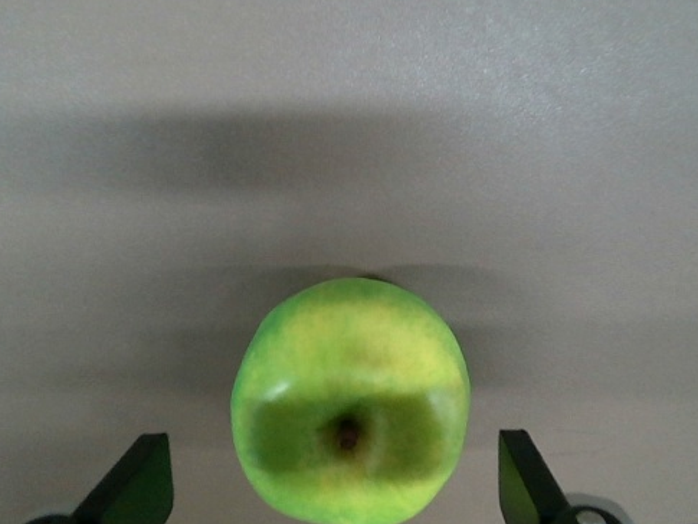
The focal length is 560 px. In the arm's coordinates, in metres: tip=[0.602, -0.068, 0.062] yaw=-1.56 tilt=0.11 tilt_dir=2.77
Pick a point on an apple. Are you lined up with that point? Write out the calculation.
Apple: pixel (351, 403)
Going straight down, the gripper lands at: (335, 442)
Error right in the image ≈ 0.005 m
Error up in the image ≈ 0.013 m
Image right, in the arm's axes = (cos(yaw), sin(yaw)) = (cos(-1.56), sin(-1.56)) = (0.011, -1.000)
Image up, in the arm's axes = (-sin(yaw), cos(yaw)) = (1.000, 0.011)
Move = error right * image right + error up * image up = 0.005 * (0.011, -1.000) + 0.013 * (1.000, 0.011) = (0.013, -0.005) m
Target = tip + move = (0.602, -0.068) + (0.013, -0.005) = (0.615, -0.073) m
Distance to move = sqrt(0.013^2 + (-0.005)^2) = 0.014 m
Lined up (within 0.02 m)? 0.014 < 0.02, so yes
